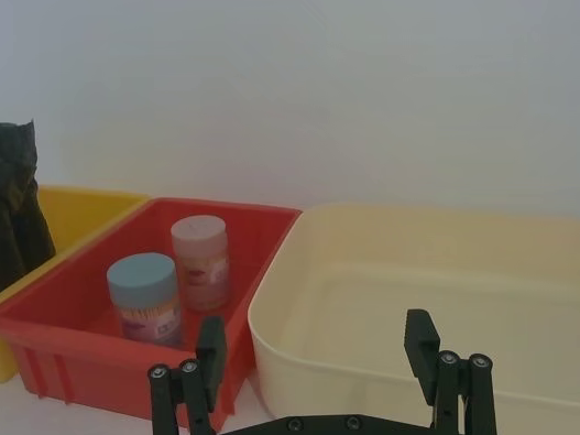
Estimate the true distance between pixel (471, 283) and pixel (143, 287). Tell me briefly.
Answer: About 33.0 centimeters apart.
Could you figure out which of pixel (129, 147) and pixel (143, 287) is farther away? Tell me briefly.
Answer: Pixel (129, 147) is farther.
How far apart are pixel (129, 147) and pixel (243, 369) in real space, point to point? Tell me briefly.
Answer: roughly 35.9 centimeters
